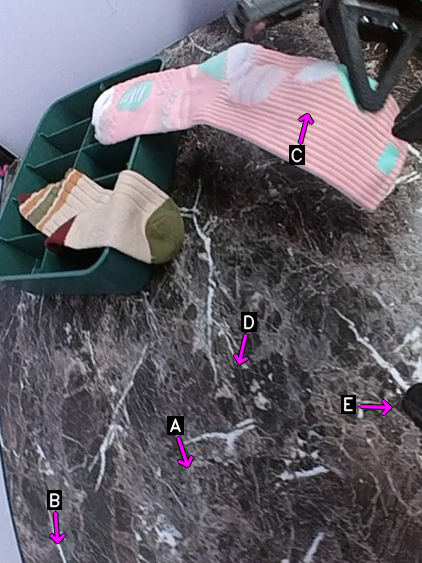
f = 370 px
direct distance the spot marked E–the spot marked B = 388 millimeters.
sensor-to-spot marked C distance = 234 millimeters.
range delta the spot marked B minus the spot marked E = 82 millimeters.
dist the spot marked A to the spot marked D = 106 millimeters.
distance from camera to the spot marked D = 316 millimeters.
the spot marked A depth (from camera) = 303 millimeters.
